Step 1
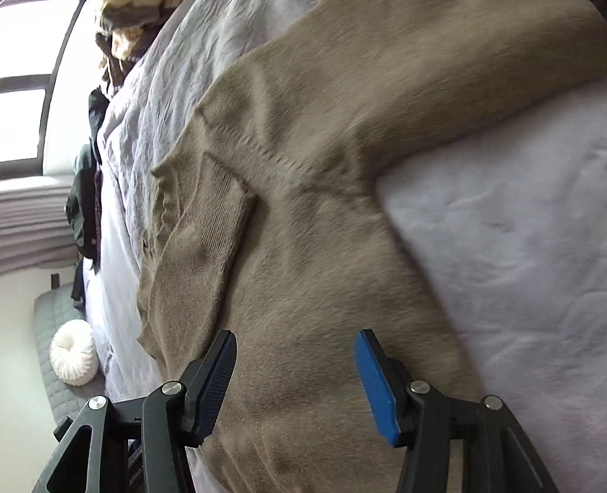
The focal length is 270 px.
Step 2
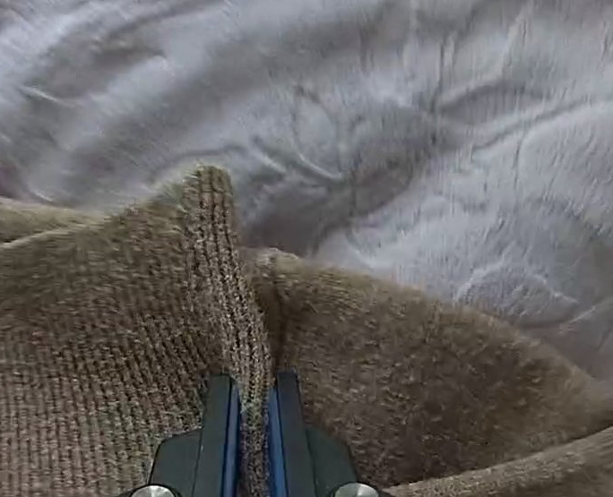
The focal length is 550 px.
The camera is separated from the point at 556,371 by 4.6 inches.
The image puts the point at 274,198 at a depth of 5.3 inches.
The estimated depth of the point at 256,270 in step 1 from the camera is 7.2 inches.
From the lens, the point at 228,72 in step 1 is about 7.1 inches away.
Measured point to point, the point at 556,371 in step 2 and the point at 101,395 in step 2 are 4.2 inches apart.
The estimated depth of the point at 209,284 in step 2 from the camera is 4.6 inches.
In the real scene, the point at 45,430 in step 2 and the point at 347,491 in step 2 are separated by 3.1 inches, point to point.
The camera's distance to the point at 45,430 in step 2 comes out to 4.7 inches.
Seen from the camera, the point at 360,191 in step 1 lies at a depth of 5.0 inches.
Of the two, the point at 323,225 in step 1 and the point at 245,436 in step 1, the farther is the point at 245,436 in step 1.
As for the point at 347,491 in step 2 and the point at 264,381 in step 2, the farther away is the point at 264,381 in step 2.
